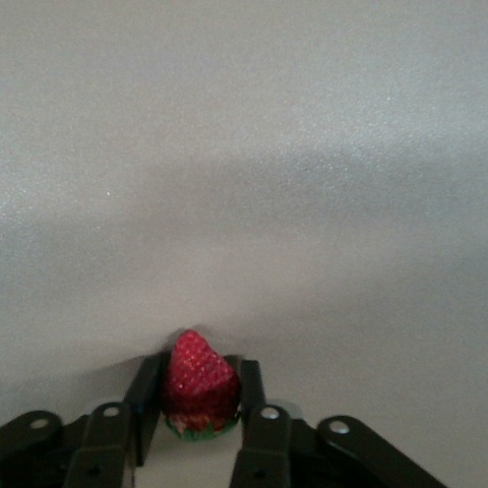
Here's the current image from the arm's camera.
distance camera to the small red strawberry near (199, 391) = 14 cm
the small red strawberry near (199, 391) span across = 3 cm
